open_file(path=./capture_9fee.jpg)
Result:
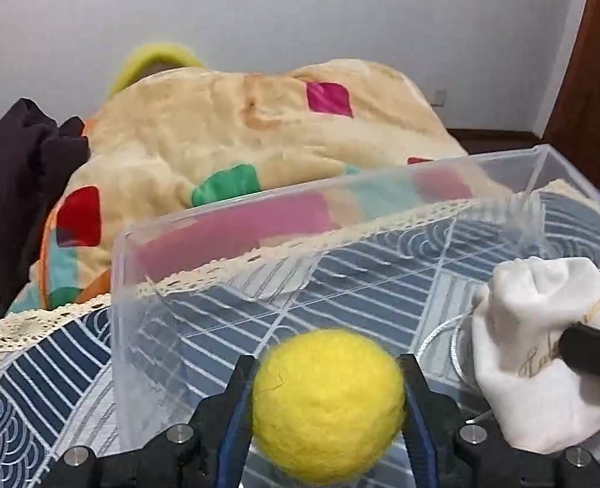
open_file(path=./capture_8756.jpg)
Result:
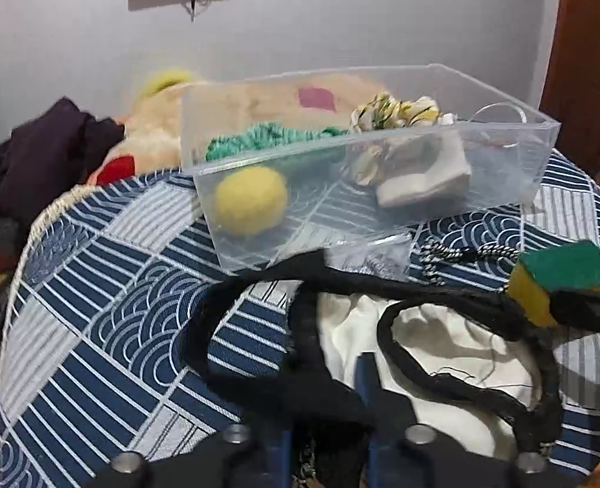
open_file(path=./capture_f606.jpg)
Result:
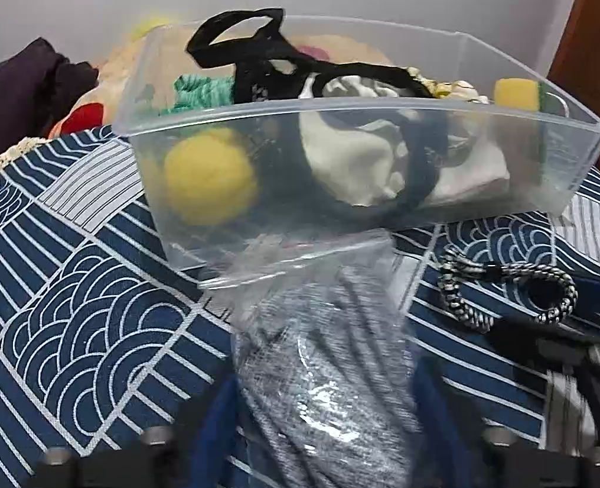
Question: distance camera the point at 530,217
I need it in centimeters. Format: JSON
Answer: {"value_cm": 20.0}

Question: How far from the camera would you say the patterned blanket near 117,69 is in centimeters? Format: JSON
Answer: {"value_cm": 58.4}

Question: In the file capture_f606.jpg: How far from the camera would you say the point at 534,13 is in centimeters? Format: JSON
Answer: {"value_cm": 147.9}

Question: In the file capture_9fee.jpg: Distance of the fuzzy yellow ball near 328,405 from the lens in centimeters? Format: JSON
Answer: {"value_cm": 8.5}

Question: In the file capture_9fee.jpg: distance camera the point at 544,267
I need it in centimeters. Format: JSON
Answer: {"value_cm": 14.0}

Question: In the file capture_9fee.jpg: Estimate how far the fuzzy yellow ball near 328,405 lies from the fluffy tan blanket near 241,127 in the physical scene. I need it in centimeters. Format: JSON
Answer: {"value_cm": 53.5}

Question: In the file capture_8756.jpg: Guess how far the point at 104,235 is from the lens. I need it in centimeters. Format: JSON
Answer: {"value_cm": 25.8}

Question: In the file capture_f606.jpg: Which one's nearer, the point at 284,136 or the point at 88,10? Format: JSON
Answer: {"value": "point at 284,136"}

